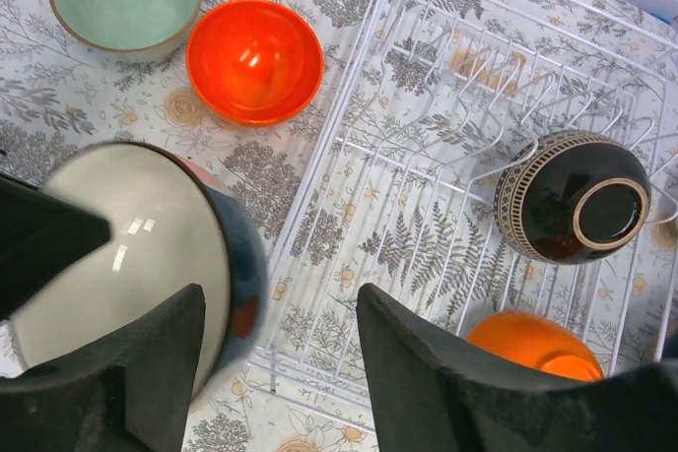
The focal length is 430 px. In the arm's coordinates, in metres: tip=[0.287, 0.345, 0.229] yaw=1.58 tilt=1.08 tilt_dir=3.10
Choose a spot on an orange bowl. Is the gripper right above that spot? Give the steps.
Orange bowl: at (255, 54)
Going straight down, the gripper lands at: (255, 314)
Error right in the image ≈ -0.004 m
Error up in the image ≈ 0.222 m
Image right, in the arm's axes = (cos(yaw), sin(yaw)) = (cos(1.58), sin(1.58)) = (-0.009, 1.000)
Image up, in the arm's axes = (-sin(yaw), cos(yaw)) = (-1.000, -0.009)
Move = error right × image right + error up × image up = -0.004 × (-0.009, 1.000) + 0.222 × (-1.000, -0.009) = (-0.222, -0.006) m
New position = tip + move = (0.287, 0.345) + (-0.222, -0.006) = (0.065, 0.339) m
Distance to move = √((-0.222)² + (-0.006)²) = 0.222 m
Lined up (within 0.02 m)? 0.222 ≥ 0.02, so no
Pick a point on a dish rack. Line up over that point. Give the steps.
Dish rack: at (459, 91)
Going straight down, the gripper lands at: (255, 314)
Error right in the image ≈ 0.204 m
Error up in the image ≈ 0.222 m
Image right, in the arm's axes = (cos(yaw), sin(yaw)) = (cos(1.58), sin(1.58)) = (-0.009, 1.000)
Image up, in the arm's axes = (-sin(yaw), cos(yaw)) = (-1.000, -0.009)
Move = error right × image right + error up × image up = 0.204 × (-0.009, 1.000) + 0.222 × (-1.000, -0.009) = (-0.224, 0.202) m
New position = tip + move = (0.287, 0.345) + (-0.224, 0.202) = (0.063, 0.547) m
Distance to move = √((-0.224)² + 0.202²) = 0.302 m
Already lined up (within 0.02 m)? 0.302 ≥ 0.02, so no
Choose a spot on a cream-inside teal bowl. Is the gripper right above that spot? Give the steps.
Cream-inside teal bowl: at (140, 29)
Going straight down, the gripper lands at: (255, 314)
Error right in the image ≈ -0.113 m
Error up in the image ≈ 0.266 m
Image right, in the arm's axes = (cos(yaw), sin(yaw)) = (cos(1.58), sin(1.58)) = (-0.009, 1.000)
Image up, in the arm's axes = (-sin(yaw), cos(yaw)) = (-1.000, -0.009)
Move = error right × image right + error up × image up = -0.113 × (-0.009, 1.000) + 0.266 × (-1.000, -0.009) = (-0.265, -0.115) m
New position = tip + move = (0.287, 0.345) + (-0.265, -0.115) = (0.022, 0.230) m
Distance to move = √((-0.265)² + (-0.115)²) = 0.289 m
Lined up (within 0.02 m)? 0.289 ≥ 0.02, so no
